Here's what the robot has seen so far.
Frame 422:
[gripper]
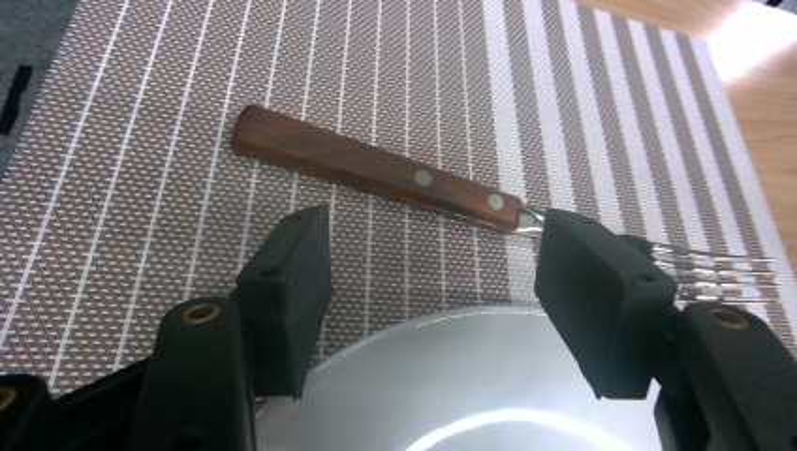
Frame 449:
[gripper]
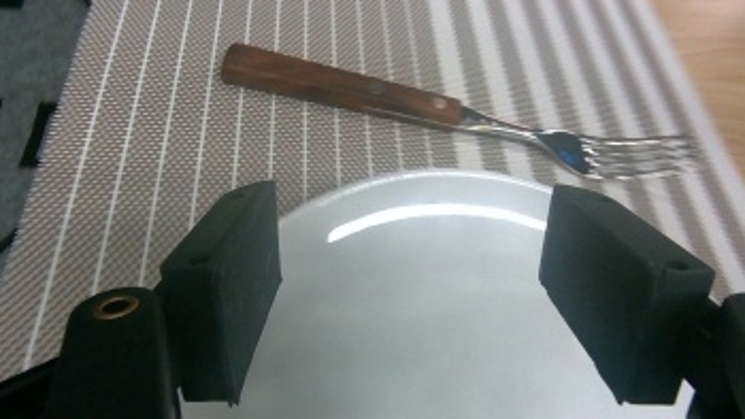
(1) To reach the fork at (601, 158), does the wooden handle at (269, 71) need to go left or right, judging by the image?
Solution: Right
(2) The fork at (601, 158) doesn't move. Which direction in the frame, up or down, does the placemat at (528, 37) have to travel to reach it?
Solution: Down
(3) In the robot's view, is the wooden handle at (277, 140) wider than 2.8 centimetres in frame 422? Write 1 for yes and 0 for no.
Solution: 0
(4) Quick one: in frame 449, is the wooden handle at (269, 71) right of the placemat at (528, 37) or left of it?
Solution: Left
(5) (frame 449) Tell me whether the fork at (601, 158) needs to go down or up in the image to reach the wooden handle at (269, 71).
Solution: Up
